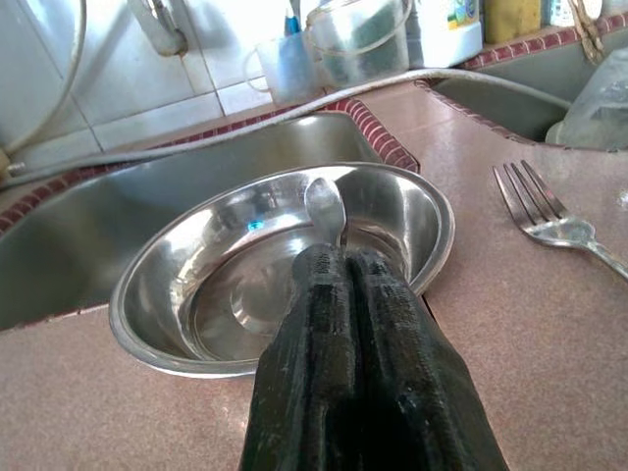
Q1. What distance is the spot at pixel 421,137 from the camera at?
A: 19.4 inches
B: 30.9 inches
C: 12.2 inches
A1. C

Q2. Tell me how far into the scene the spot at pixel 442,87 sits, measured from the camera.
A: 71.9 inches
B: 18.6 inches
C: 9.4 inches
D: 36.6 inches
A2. B

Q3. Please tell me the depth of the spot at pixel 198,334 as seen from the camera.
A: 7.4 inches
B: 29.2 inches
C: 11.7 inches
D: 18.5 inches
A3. A

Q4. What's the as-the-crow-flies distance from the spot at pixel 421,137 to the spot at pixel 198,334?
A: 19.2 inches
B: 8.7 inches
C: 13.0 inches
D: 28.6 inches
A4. B

